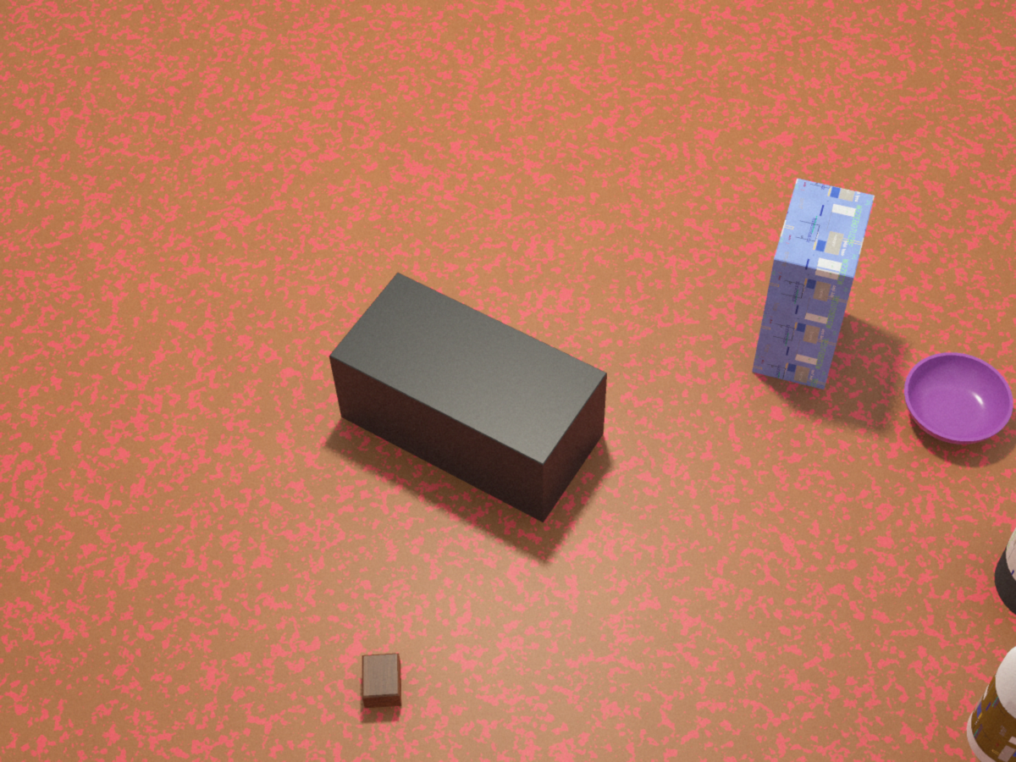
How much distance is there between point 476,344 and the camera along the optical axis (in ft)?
4.25

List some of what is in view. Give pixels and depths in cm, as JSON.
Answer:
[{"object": "bowl", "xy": [958, 398], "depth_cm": 136.5}]

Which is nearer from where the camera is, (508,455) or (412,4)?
(508,455)

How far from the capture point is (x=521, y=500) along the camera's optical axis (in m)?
1.30

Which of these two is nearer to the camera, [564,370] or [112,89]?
[564,370]

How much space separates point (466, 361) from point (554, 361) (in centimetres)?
7.4

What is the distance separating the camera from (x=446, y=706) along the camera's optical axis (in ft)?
3.99

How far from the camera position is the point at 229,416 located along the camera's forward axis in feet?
4.51

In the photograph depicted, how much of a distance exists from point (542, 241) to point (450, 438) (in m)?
0.28

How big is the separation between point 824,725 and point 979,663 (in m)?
0.14

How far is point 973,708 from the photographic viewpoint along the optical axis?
1.21 m

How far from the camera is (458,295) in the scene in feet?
4.74

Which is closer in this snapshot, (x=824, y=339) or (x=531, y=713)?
(x=531, y=713)

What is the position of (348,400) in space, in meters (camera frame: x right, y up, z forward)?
(-0.139, -0.017, 1.337)

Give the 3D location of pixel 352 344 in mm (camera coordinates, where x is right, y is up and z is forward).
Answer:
(-131, 31, 1298)

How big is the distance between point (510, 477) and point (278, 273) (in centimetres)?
34.3

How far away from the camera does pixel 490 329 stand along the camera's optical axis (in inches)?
51.33

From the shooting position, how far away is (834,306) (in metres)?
1.28
